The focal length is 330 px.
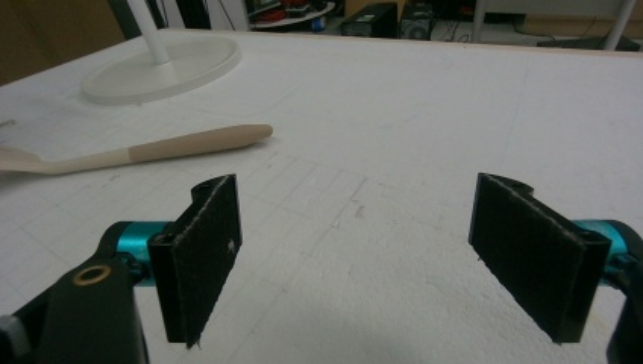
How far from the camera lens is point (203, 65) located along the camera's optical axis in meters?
0.414

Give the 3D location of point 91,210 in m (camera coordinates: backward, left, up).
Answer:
(-0.232, 0.163, -0.020)

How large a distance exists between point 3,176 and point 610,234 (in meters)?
0.402

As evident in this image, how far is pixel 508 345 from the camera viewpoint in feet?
0.431

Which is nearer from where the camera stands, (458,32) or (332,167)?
(332,167)

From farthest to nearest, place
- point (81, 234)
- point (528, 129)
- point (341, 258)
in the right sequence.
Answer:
point (528, 129) → point (81, 234) → point (341, 258)

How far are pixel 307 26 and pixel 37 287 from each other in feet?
9.527

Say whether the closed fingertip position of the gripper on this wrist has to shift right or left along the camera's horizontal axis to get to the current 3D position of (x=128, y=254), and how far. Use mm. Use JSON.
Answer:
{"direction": "left", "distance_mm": 52}

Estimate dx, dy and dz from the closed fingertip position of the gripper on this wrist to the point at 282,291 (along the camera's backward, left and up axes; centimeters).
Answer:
(-5.0, 2.8, -4.8)

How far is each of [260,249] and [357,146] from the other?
0.368 ft

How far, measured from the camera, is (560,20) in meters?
1.909

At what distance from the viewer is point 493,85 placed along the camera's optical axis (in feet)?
0.987

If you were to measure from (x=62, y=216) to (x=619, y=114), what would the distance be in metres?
0.410

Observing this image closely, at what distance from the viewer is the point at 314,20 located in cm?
275.7

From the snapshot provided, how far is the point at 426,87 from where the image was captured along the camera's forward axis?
0.314 m

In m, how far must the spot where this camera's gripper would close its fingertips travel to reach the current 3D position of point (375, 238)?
0.077

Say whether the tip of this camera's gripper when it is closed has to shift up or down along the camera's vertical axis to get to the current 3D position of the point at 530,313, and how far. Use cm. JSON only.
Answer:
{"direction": "down", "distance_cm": 2.4}

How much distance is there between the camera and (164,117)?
0.337 meters

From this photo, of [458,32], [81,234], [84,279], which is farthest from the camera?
[458,32]

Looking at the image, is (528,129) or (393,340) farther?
(528,129)

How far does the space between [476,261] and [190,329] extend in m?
0.141

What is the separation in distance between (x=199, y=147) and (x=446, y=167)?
0.608ft

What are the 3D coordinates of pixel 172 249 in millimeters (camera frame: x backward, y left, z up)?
(-64, 29, -13)

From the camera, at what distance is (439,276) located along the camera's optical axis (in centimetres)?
15.8

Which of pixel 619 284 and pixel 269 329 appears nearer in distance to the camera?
pixel 619 284

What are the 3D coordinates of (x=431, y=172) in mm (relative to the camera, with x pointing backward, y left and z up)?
(-218, -73, 6)

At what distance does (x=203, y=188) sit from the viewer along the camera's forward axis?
0.291 feet
